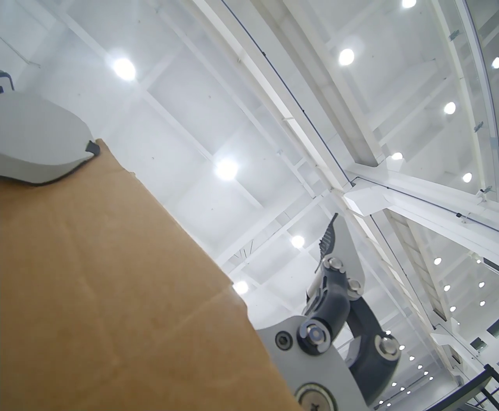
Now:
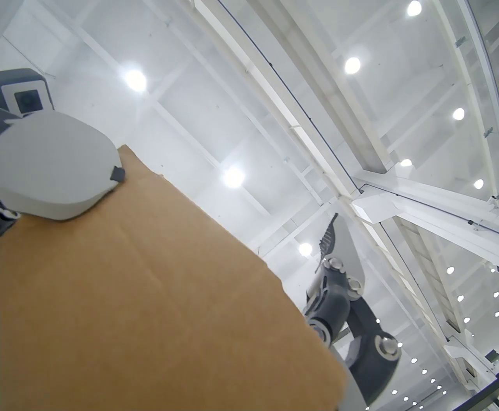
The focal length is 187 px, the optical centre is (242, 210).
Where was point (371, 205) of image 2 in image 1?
[362, 198]
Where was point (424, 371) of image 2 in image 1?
[411, 358]
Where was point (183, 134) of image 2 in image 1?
[174, 125]
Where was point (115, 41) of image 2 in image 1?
[102, 28]
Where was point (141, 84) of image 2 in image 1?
[129, 72]
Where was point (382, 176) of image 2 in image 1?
[374, 169]
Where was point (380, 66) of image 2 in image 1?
[374, 58]
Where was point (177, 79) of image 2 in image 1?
[168, 67]
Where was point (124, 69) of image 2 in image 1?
[112, 58]
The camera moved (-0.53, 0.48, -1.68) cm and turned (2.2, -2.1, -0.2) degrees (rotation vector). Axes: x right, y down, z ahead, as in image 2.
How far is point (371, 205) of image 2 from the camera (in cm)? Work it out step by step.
Match in image 1: (362, 198)
Lens distortion: small
Corrected for the turn = (362, 198) rotated by (-2.2, 2.1, 0.2) degrees = (372, 205)
Shift in x = 372 - 371 = 1 px, too small to triangulate
Depth ≈ 463.3 cm
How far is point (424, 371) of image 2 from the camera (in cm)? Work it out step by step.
Match in image 1: (411, 358)
Lens distortion: too large to triangulate
Depth ≈ 512.4 cm
